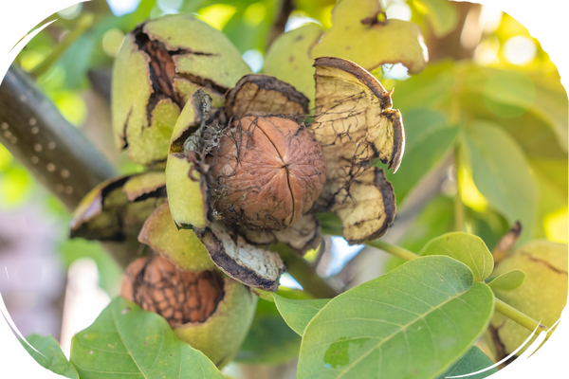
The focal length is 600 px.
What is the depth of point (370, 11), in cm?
19.8
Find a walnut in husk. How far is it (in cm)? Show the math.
Position in the image: (284, 167)
Opposite edges: (174, 216), (399, 116)
Size in pixels = sqrt((399 - 174)^2 + (216 - 116)^2) = 246 px
Physical size: about 7.4 cm
Depth = focal length * physical size / size in pixels = 600 * 7.4 / 246 = 18.0 cm
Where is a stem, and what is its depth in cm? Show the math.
Position in the image: (457, 195)
Opposite edges: (456, 146), (459, 230)
Size in pixels = sqrt((459 - 456)^2 + (230 - 146)^2) = 84 px
Physical size: about 3.7 cm
Depth = focal length * physical size / size in pixels = 600 * 3.7 / 84 = 26.4 cm
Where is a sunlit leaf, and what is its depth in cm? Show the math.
Position in the image: (502, 173)
Opposite edges: (476, 122), (532, 232)
Size in pixels = sqrt((532 - 476)^2 + (232 - 122)^2) = 123 px
Physical size: about 5.6 cm
Depth = focal length * physical size / size in pixels = 600 * 5.6 / 123 = 27.3 cm
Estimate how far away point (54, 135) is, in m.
0.232
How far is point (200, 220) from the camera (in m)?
0.156
